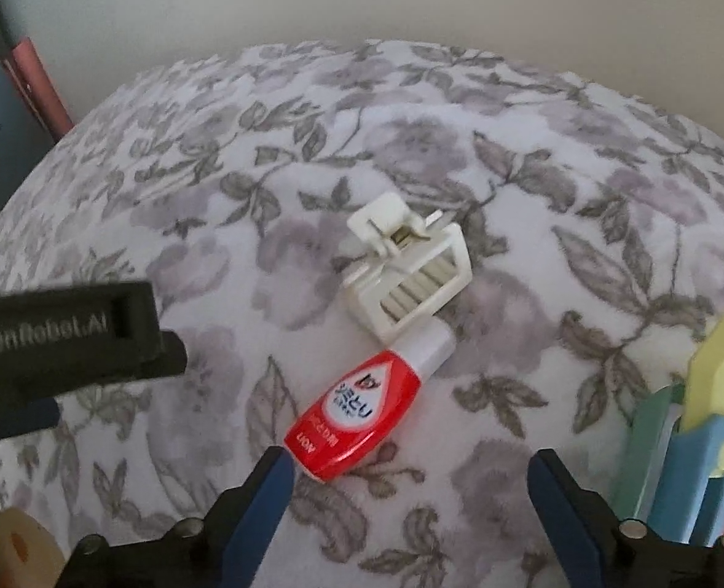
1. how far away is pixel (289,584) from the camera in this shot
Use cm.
~11.1 centimetres.
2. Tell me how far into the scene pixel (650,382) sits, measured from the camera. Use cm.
~12.3 centimetres.
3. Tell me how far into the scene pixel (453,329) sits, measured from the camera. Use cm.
~15.5 centimetres.
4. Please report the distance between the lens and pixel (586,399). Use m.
~0.127 metres.
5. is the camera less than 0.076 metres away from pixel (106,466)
Nope.
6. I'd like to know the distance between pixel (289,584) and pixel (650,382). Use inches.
~6.7 inches.
